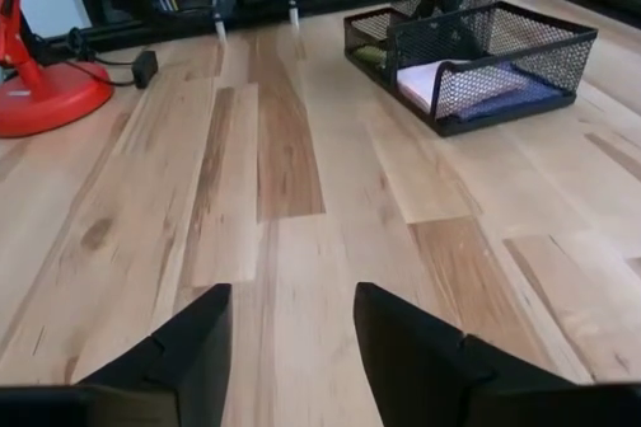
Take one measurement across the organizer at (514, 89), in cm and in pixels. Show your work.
True size ≈ 18.2 cm
Edge pixels: (359, 67), (583, 67)
Size in the image = 583 − 359 = 224 px
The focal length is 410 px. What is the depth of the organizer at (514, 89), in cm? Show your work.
Depth = focal length × true size / size in the image = 410 × 18.2 / 224 = 33.3 cm
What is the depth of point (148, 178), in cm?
32.2
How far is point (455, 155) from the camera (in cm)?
28.2
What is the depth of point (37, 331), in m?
0.219
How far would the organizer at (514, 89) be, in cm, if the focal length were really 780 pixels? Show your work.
Depth = focal length × true size / size in the image = 780 × 18.2 / 224 = 63.4 cm
